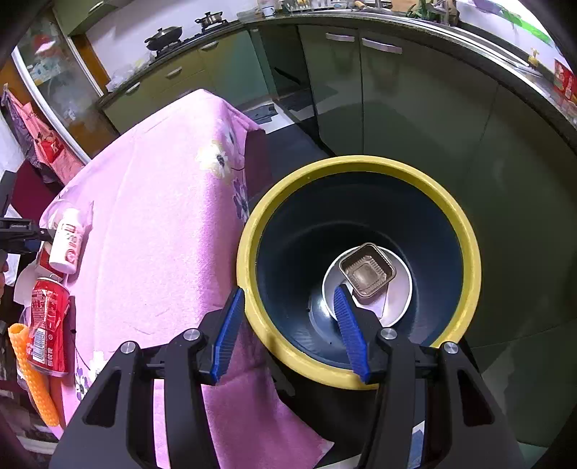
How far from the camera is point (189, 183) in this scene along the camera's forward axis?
0.20 metres

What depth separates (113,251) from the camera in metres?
0.19

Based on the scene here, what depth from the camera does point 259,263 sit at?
0.21 meters

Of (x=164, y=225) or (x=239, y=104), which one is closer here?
(x=164, y=225)

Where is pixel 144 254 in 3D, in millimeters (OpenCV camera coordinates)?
(-129, 15, 172)

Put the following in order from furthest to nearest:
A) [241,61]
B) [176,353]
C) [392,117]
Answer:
[241,61] > [392,117] > [176,353]

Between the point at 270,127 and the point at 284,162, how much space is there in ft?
1.46

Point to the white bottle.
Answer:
(68, 241)

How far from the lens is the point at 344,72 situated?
0.57 metres

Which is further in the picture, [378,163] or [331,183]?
[331,183]

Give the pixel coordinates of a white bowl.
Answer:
(398, 295)

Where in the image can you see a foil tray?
[367, 271]

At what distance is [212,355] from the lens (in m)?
0.07

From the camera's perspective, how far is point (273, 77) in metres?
1.26

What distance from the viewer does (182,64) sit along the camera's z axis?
1107mm

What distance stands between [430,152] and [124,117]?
6.384 feet

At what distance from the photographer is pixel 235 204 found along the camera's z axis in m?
0.22

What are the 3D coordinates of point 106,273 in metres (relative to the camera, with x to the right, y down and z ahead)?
(-0.191, 0.037, 0.175)

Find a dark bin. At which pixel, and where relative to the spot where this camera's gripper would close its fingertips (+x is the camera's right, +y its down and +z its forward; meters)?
(249,237), offset (-0.036, -0.037, 0.075)

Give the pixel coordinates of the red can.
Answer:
[47, 328]

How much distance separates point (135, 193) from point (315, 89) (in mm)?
930

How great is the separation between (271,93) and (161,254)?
71.82 inches
